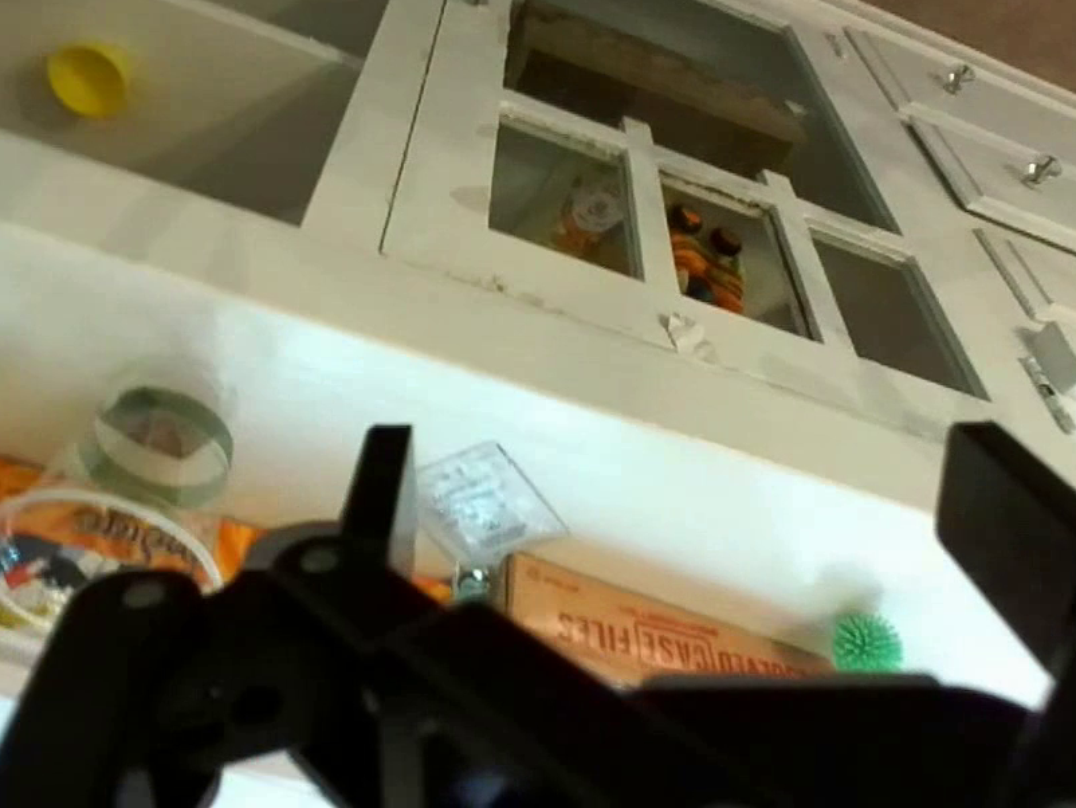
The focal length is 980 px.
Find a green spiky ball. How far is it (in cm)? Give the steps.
Location: (864, 635)
Opposite edges: (832, 642), (900, 642)
Apparent span = 900 − 832 = 68 px
Real span ≈ 3.6 cm
Distance from the camera = focal length × real span ÷ apparent span = 980 × 3.6 ÷ 68 = 51.9 cm
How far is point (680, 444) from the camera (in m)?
0.480
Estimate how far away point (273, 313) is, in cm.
45.0
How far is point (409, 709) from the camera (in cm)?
9.1
